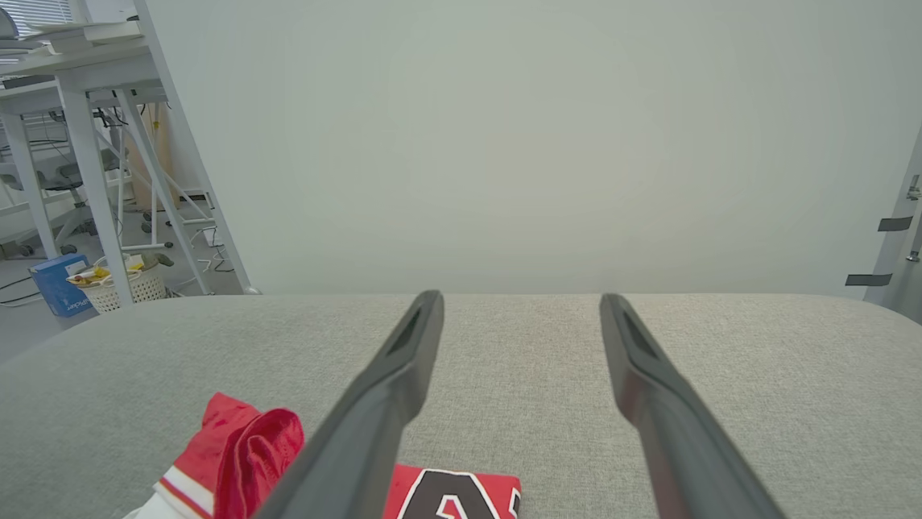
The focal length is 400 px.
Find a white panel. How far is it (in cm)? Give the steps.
Position in the image: (556, 139)
Edge pixels: (196, 139), (916, 139)
Size in pixels = 916 - 196 = 720 px
Real size: about 118.6 cm
Depth = focal length * real size / size in pixels = 400 * 118.6 / 720 = 65.9 cm
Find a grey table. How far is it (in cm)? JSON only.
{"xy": [798, 398], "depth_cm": 29.6}
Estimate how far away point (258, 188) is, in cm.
76.2
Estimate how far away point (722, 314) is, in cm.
41.8
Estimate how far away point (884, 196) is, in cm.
55.2
